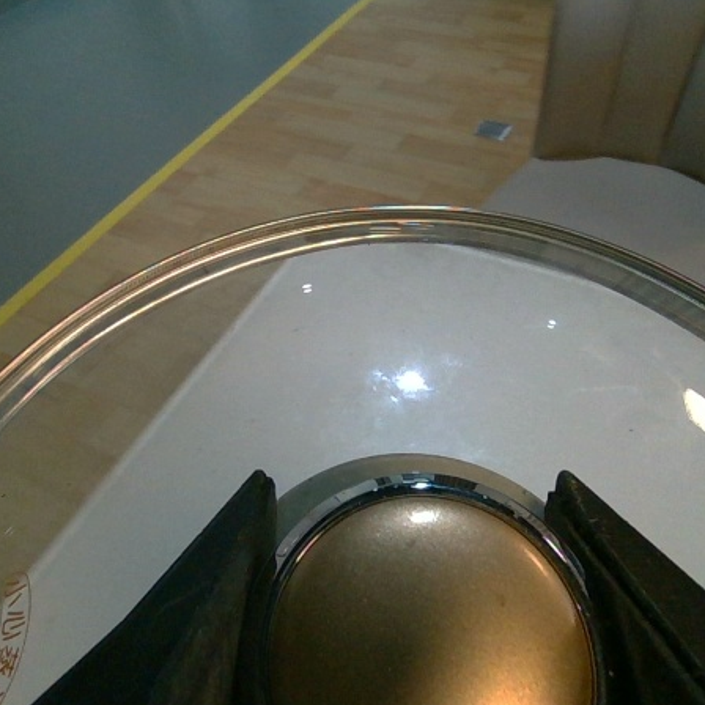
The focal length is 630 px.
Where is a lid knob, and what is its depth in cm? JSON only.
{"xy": [431, 674], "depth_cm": 7.3}
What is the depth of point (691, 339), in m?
0.168
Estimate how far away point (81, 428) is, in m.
0.165
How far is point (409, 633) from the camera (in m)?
0.075
